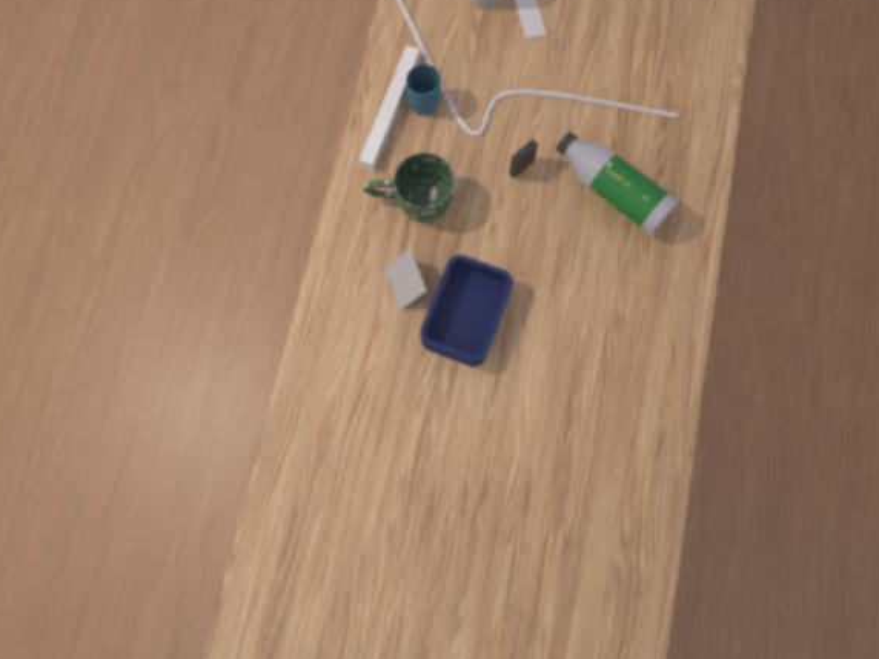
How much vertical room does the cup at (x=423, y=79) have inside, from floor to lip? 5.7 cm
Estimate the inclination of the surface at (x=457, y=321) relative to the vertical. 90°
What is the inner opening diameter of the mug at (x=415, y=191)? 7.4 cm
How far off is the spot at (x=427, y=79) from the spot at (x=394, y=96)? 5.1 cm
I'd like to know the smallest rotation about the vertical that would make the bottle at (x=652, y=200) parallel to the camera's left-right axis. 42°
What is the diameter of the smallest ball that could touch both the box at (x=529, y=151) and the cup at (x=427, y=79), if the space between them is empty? 13.3 cm
